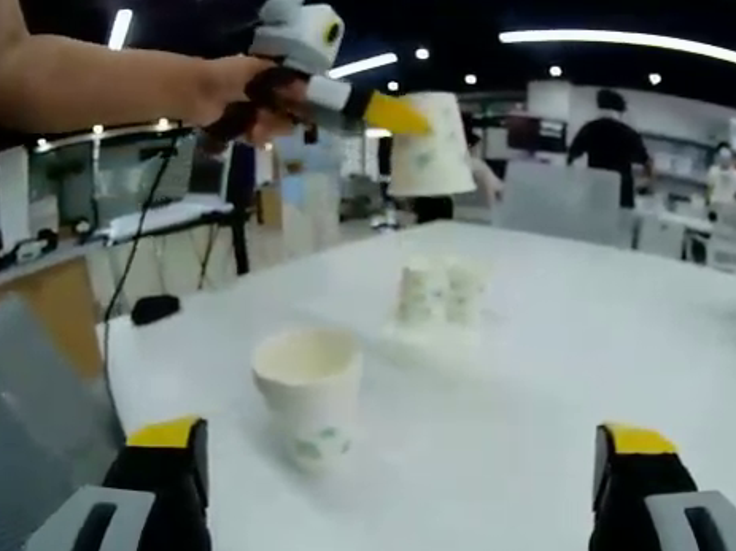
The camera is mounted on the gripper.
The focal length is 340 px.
between pixel (391, 378) and the upright cup located at (307, 391) which is further from camera
=> Pixel (391, 378) is farther.
does pixel (590, 481) sit further than 3.6 inches away from the lens
=> yep
camera to pixel (495, 373) distance pls
No need to be exact.
=> Maybe 13 inches.
What's the depth of pixel (213, 180) in this frame? No need to be exact.
=> 26 inches, roughly.
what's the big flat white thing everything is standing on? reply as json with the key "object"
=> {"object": "table"}
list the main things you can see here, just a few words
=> paper cups, white table, grippers, chairs, people, ceiling lights
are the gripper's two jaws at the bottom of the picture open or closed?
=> wide open
